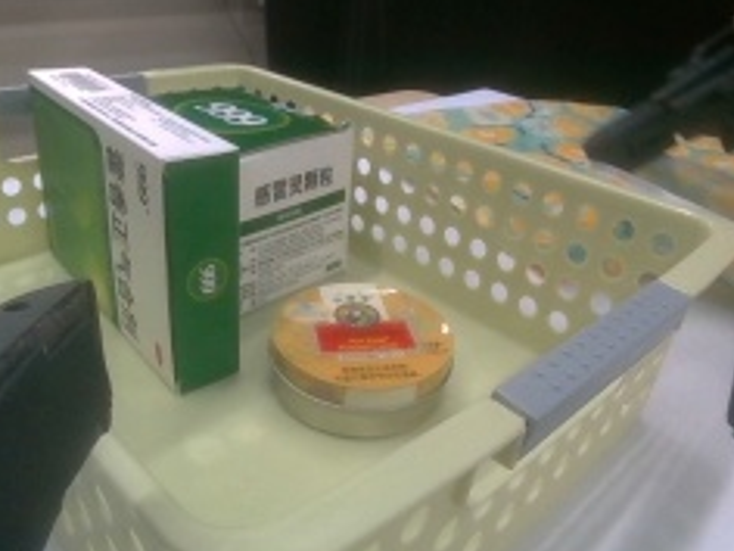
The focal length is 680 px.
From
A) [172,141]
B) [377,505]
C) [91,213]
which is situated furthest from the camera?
[91,213]

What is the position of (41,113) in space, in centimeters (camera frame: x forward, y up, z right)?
(29.2, 7.1, -14.4)

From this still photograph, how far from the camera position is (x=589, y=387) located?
0.148m

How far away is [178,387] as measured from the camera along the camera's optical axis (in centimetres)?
25.3

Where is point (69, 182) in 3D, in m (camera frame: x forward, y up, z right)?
(0.285, 0.040, -0.127)

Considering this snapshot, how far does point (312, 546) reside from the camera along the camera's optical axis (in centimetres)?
10.5

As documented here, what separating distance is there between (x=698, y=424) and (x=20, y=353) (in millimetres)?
258

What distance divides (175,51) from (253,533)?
172.1 centimetres

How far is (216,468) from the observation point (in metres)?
0.225

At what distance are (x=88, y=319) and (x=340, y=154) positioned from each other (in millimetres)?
230

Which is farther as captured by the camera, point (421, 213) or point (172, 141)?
point (421, 213)

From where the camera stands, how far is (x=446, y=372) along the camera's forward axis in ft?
0.817

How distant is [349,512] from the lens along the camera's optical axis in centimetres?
11.1

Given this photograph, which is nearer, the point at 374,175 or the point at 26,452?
the point at 26,452

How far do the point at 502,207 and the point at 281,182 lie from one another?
0.094 meters

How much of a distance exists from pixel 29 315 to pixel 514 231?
0.756 feet

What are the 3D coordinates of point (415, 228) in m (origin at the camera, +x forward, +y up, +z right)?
(0.324, 0.022, 0.023)

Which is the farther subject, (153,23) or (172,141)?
(153,23)

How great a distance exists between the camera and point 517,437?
0.429ft

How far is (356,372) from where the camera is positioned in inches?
9.36

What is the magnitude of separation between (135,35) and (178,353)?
4.979 feet

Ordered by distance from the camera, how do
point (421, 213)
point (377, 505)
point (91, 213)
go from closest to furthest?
point (377, 505) < point (91, 213) < point (421, 213)

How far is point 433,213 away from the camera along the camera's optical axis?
0.313 m
